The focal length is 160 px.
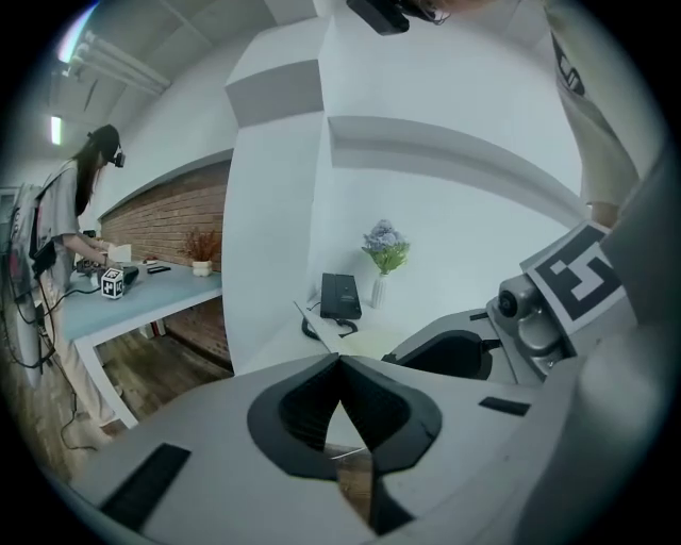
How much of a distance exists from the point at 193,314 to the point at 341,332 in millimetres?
1264

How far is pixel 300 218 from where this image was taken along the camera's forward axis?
51.1cm

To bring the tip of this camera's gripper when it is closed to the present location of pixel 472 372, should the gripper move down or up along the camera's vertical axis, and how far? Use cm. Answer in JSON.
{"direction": "down", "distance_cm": 1.9}

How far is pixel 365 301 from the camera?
60.9 cm

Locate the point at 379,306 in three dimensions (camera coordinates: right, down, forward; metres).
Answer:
(0.138, 0.117, 0.549)

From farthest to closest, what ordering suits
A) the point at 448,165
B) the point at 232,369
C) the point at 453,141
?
the point at 232,369 → the point at 448,165 → the point at 453,141

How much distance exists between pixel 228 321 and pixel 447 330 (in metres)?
0.82

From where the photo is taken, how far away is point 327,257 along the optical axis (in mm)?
712

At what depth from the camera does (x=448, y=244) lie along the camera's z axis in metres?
0.62

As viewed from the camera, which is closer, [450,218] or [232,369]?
[450,218]

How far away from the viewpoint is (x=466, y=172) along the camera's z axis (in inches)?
21.90

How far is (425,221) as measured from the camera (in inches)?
24.66

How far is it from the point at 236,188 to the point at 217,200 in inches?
15.57

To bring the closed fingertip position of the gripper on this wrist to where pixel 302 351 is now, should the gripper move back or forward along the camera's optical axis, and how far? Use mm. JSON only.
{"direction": "forward", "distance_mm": 177}

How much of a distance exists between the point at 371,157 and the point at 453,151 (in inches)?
15.34

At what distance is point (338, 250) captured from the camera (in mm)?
700

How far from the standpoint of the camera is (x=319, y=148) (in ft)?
1.53

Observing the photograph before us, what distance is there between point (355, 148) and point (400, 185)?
0.27 m

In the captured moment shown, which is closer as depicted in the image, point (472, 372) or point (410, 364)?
point (472, 372)

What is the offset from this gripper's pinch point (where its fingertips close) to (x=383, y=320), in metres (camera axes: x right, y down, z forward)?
(0.124, 0.093, 0.359)

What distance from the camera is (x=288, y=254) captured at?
1.760 ft

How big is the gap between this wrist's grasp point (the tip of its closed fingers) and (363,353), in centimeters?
20.5

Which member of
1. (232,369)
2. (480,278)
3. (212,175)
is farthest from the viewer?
(232,369)

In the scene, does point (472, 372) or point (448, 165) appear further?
point (448, 165)

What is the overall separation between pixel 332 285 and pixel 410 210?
46.1cm

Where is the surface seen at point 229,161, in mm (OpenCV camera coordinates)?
(-648, -654, 713)

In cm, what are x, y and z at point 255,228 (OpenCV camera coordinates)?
(-31.3, -16.6, 54.5)
